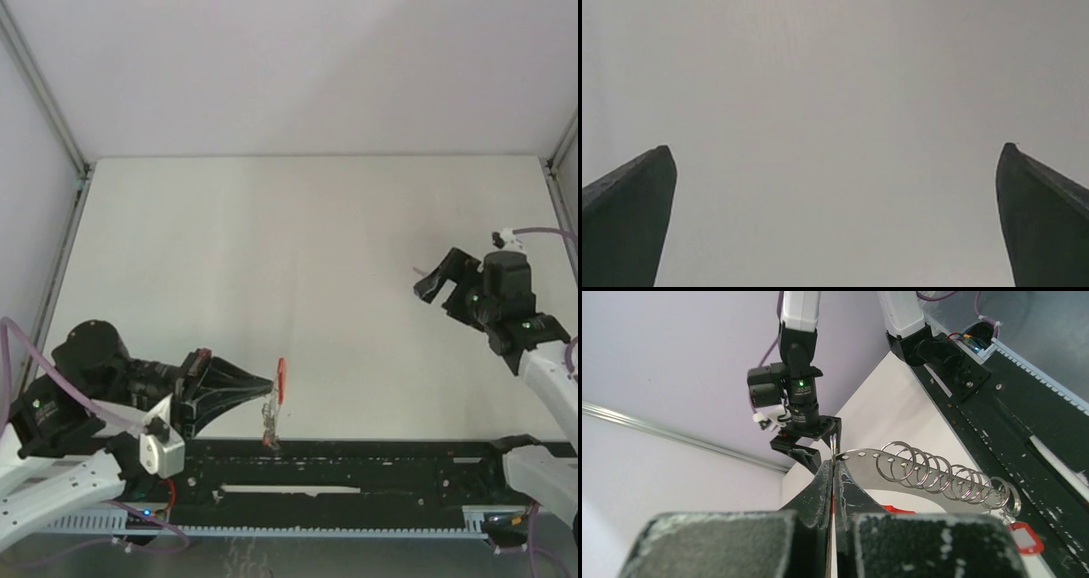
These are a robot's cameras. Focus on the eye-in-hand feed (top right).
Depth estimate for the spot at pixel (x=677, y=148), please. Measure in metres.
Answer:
It's about 0.360 m away.
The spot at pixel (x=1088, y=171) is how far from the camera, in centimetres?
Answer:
23.7 cm.
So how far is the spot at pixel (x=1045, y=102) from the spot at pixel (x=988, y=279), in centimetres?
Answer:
Roughly 8.5 cm in a straight line.
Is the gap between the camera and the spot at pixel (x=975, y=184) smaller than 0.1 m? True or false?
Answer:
False.
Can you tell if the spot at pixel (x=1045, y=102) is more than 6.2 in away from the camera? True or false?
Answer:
True.
